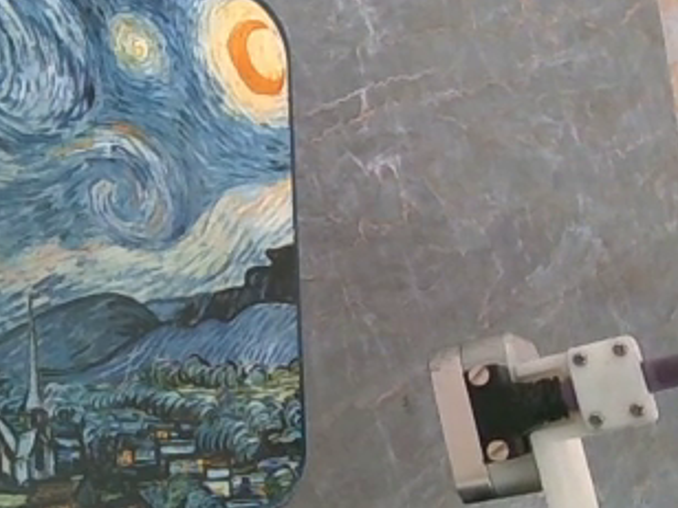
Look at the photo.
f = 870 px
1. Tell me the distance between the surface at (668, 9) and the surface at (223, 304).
0.631m
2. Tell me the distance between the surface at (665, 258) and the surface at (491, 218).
0.212m
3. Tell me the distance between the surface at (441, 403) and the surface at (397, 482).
0.142m
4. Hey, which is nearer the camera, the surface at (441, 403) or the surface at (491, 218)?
the surface at (441, 403)
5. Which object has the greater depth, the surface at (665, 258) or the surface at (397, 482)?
the surface at (665, 258)
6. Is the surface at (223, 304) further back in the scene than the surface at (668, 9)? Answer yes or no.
no
